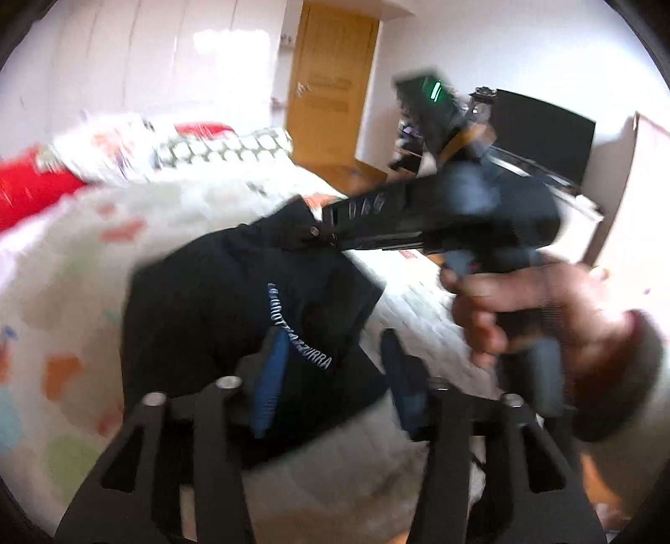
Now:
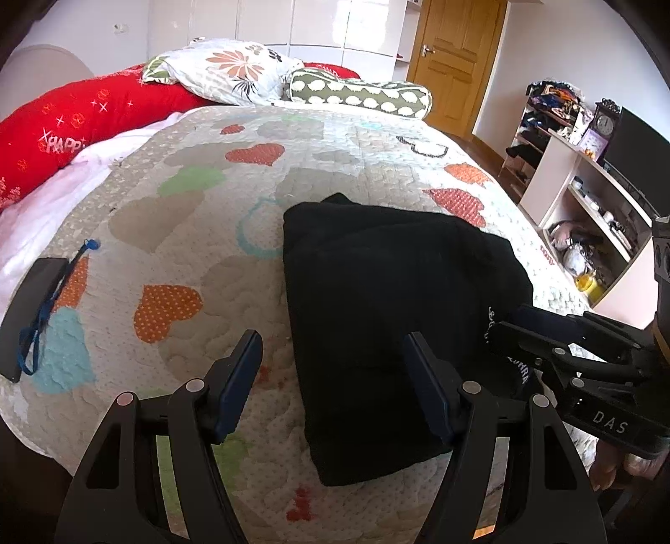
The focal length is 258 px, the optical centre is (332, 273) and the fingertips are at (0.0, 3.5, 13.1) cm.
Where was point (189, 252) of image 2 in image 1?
[74, 326]
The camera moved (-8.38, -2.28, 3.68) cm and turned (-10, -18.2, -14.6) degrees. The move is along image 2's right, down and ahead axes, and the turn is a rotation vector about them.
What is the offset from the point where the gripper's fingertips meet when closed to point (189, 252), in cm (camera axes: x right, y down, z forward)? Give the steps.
Match in image 1: (74, 326)
Lens distortion: large, but it mostly cancels out here
Corrected for the turn = (74, 326) rotated by (10, 18.2, 14.6) degrees = (203, 231)
Disparity in y = 231 - 252 = -21 px
Pixels from centre = 231 - 273 = -42 px
Depth = (focal length * move down - pixels from centre * move ahead) / disparity = (258 * (-2.28) - (-42) * 3.68) / (-21) = (-588.24 - (-154.56)) / (-21) = -433.68 / (-21) = 20.7 cm
Right of the camera: about -12.8 cm
Down from the camera: about -1.9 cm
Offset = (right, down, depth) - fingertips = (-12.8, -1.9, 20.7) - (0.0, 3.5, 13.1) = (-12.8, -5.4, 7.6) cm
Would the fingertips close on that exact spot? no
